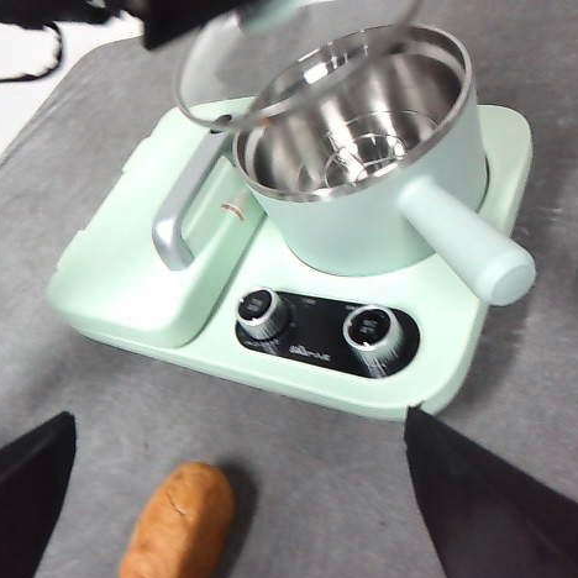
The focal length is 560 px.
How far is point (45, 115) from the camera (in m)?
0.955
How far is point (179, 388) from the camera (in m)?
0.472
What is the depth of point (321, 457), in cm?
38.1
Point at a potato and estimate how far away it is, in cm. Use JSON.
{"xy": [178, 545], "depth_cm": 34.2}
